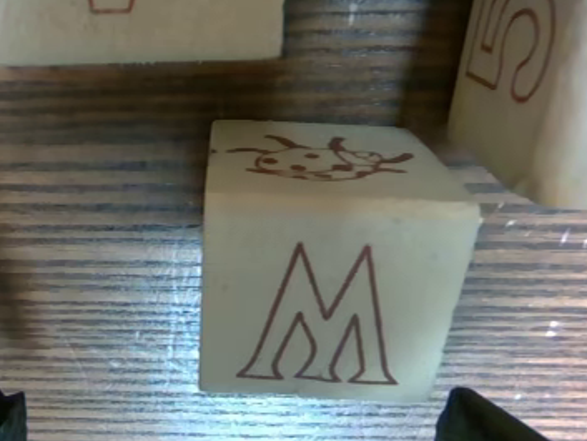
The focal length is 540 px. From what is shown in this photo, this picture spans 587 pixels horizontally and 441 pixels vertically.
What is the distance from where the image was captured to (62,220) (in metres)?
0.09

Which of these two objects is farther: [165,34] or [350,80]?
[350,80]

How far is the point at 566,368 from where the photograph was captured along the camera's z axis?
114mm

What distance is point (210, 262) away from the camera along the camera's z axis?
2.46 inches

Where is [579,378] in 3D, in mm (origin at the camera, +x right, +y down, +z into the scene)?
(56, 31, 115)

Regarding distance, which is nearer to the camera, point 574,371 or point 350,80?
point 350,80

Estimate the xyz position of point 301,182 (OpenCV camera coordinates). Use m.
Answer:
(0.001, -0.004, 0.064)

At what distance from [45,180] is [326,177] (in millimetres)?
50

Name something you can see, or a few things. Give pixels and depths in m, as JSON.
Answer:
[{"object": "circle", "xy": [303, 172], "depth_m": 0.067}]

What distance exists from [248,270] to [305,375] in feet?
0.06

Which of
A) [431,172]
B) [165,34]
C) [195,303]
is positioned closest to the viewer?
[165,34]

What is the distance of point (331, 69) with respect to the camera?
84 millimetres

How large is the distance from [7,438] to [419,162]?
0.08 m

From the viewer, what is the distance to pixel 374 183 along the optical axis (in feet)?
0.21

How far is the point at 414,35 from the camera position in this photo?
8.3cm

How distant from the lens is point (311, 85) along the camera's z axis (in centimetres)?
8.4

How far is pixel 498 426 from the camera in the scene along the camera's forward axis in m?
0.08

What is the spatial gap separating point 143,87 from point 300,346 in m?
0.05
